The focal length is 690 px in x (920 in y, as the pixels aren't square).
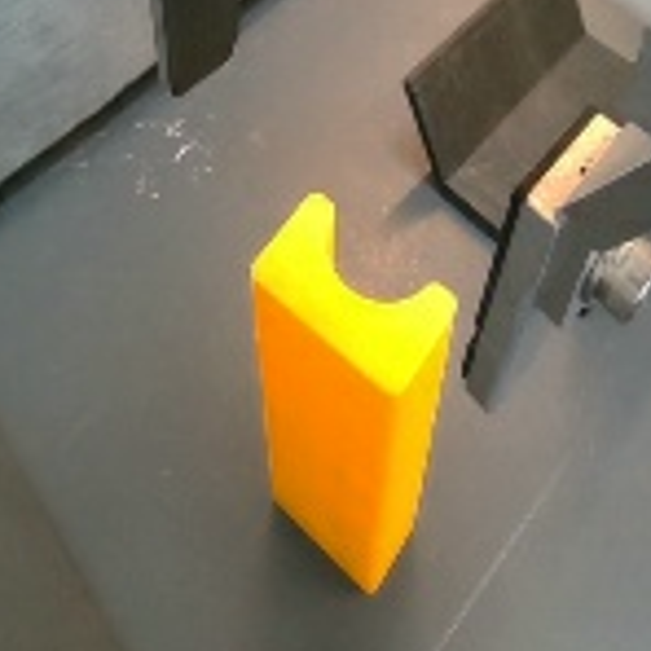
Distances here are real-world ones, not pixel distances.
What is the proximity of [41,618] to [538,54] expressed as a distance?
0.300 meters

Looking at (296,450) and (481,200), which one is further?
(481,200)

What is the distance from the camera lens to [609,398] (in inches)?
11.15

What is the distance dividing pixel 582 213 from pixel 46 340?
0.816ft

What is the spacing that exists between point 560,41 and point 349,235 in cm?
14.4

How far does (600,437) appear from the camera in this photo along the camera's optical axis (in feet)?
0.902

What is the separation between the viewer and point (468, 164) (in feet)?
1.091

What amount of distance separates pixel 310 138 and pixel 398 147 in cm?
4.4

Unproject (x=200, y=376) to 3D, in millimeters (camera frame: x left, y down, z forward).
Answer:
(53, 16, 286)

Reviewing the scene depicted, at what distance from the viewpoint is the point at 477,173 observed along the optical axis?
0.329 meters

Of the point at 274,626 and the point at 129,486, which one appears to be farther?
the point at 129,486

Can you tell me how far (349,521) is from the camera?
0.222m

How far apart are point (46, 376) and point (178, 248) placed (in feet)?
0.240

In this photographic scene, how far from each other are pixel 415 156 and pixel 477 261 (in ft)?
0.186

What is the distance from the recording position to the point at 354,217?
32.6 centimetres

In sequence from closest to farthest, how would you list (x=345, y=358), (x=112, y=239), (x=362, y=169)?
(x=345, y=358), (x=112, y=239), (x=362, y=169)

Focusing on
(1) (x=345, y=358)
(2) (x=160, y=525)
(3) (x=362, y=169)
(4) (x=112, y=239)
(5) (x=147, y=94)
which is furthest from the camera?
(5) (x=147, y=94)

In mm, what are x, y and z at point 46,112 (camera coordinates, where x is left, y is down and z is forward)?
(138, -79, 332)

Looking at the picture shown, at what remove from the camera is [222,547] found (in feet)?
0.830

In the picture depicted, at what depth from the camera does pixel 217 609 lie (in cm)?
24.2

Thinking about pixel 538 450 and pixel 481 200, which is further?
pixel 481 200

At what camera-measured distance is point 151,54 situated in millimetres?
358

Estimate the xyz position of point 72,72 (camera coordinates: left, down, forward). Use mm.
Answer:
(127, -95, 338)
